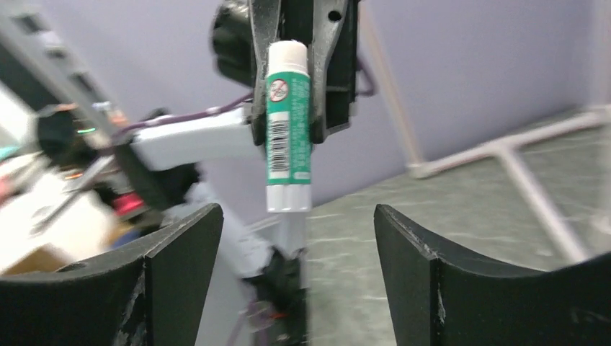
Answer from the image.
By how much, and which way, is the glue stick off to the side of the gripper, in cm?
Left 0.3 centimeters.

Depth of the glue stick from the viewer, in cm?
12.9 centimeters.

